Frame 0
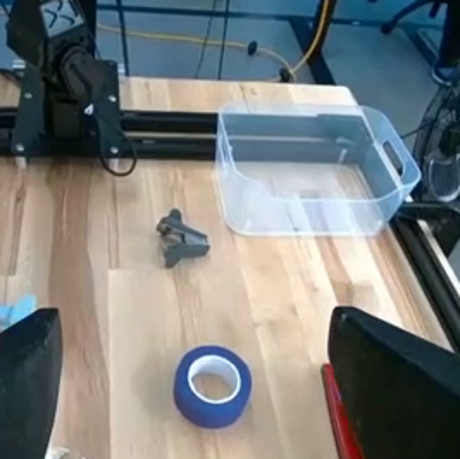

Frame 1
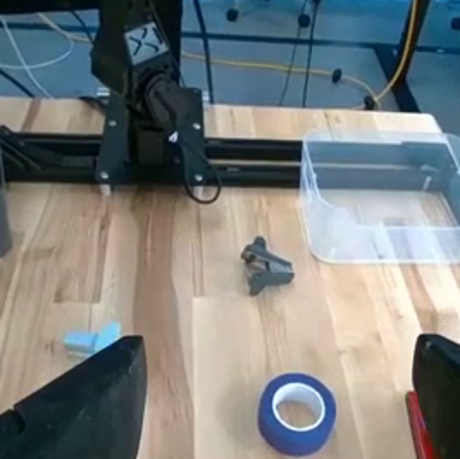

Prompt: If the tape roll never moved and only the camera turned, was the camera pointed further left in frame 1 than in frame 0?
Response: yes

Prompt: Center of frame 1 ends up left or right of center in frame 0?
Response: left

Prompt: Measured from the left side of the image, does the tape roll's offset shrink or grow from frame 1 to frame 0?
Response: shrink

